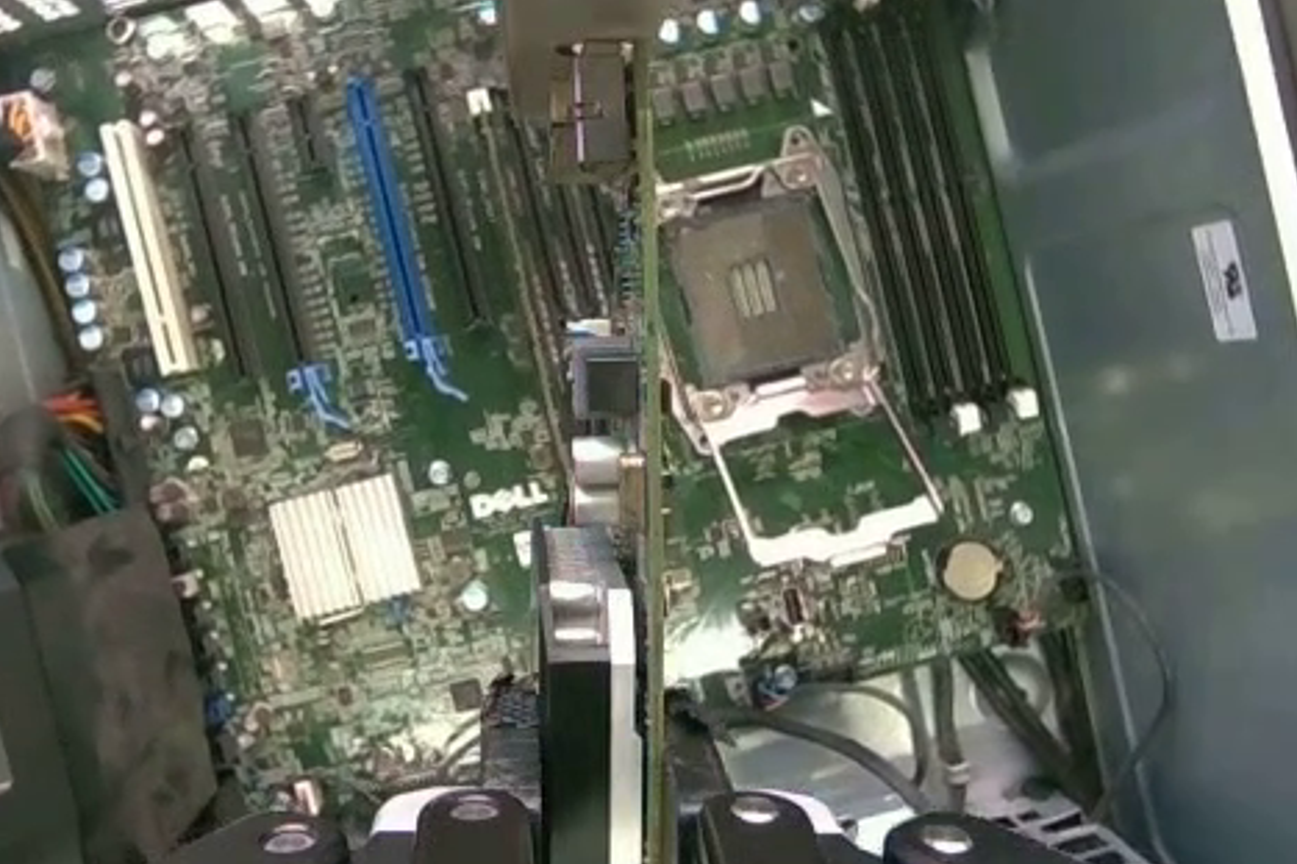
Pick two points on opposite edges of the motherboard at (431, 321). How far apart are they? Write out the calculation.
Real span ≈ 31.2 cm
Endpoints: (107, 407), (988, 176)
Span in the image = √((988 − 107)² + (407 − 176)²) = 911 px
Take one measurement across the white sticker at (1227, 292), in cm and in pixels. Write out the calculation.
Real span ≈ 3.0 cm
Endpoints: (1212, 223), (1237, 339)
Span in the image = √((1237 − 1212)² + (339 − 223)²) = 119 px
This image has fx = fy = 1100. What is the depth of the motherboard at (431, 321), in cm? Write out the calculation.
Distance = focal length × real span ÷ span in the image = 1100 × 31.2 ÷ 911 = 37.7 cm
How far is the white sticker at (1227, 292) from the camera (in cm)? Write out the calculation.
Distance = focal length × real span ÷ span in the image = 1100 × 3.0 ÷ 119 = 27.7 cm
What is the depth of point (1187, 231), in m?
0.283
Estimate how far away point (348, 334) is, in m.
0.378
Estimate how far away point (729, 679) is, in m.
0.384
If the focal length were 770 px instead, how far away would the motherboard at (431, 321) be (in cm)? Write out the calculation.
Distance = focal length × real span ÷ span in the image = 770 × 31.2 ÷ 911 = 26.4 cm
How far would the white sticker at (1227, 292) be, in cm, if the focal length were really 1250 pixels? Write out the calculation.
Distance = focal length × real span ÷ span in the image = 1250 × 3.0 ÷ 119 = 31.5 cm
